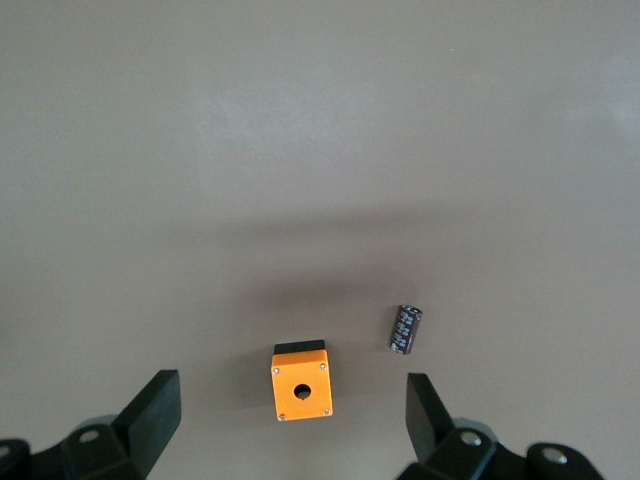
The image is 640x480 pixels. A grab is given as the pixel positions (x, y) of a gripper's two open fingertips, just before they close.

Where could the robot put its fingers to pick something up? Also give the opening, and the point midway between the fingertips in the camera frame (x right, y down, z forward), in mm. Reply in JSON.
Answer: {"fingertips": [[268, 383], [335, 375]], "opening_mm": 90, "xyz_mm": [-28, 186, 521]}

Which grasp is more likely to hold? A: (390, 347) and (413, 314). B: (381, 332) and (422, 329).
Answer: B

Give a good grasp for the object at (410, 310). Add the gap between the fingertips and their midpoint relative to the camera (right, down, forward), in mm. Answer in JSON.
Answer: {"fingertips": [[387, 322], [419, 330]], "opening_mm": 48, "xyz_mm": [114, 119, 542]}

